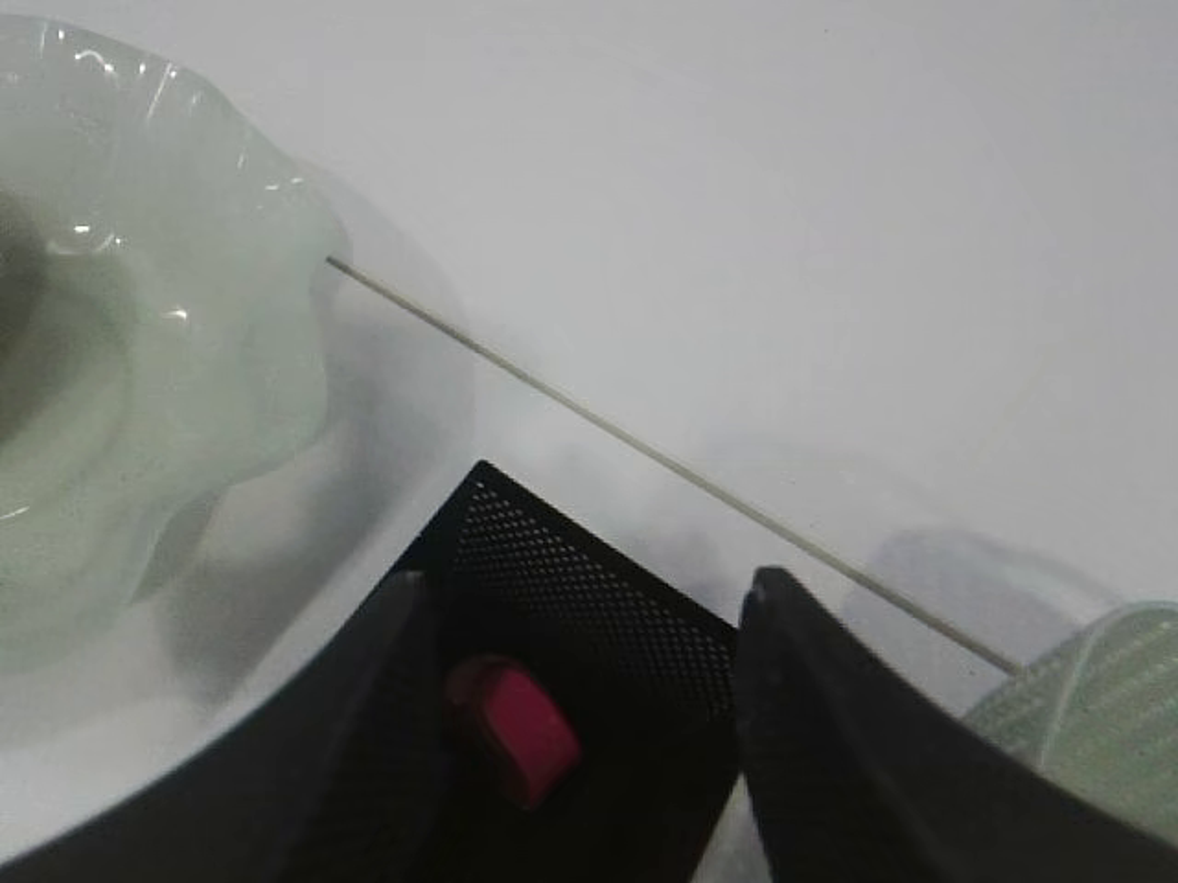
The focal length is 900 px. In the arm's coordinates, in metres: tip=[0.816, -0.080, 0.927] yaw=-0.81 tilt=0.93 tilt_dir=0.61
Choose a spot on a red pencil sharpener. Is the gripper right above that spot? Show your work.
Red pencil sharpener: at (518, 731)
Where the gripper would land: (481, 725)
Error right in the picture ≈ 0.009 m
Error up in the picture ≈ -0.001 m
Picture right, in the arm's axes = (cos(yaw), sin(yaw)) = (cos(-0.81), sin(-0.81)) = (0.689, -0.724)
Picture up, in the arm's axes = (-sin(yaw), cos(yaw)) = (0.724, 0.689)
Move = error right × picture right + error up × picture up = 0.009 × (0.689, -0.724) + (-0.001) × (0.724, 0.689) = (0.005, -0.007) m
New position = tip + move = (0.816, -0.080) + (0.005, -0.007) = (0.821, -0.087) m
Distance to move = √(0.005² + (-0.007)²) = 0.009 m
Lined up (within 0.02 m)? 0.009 < 0.02, so yes
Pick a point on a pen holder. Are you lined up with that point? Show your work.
Pen holder: at (626, 635)
Where the gripper would land: (481, 725)
Error right in the picture ≈ 0.024 m
Error up in the picture ≈ 0.012 m
Picture right, in the arm's axes = (cos(yaw), sin(yaw)) = (cos(-0.81), sin(-0.81)) = (0.689, -0.724)
Picture up, in the arm's axes = (-sin(yaw), cos(yaw)) = (0.724, 0.689)
Move = error right × picture right + error up × picture up = 0.024 × (0.689, -0.724) + 0.012 × (0.724, 0.689) = (0.025, -0.009) m
New position = tip + move = (0.816, -0.080) + (0.025, -0.009) = (0.841, -0.089) m
Distance to move = √(0.025² + (-0.009)²) = 0.027 m
Lined up (within 0.02 m)? 0.027 ≥ 0.02, so no
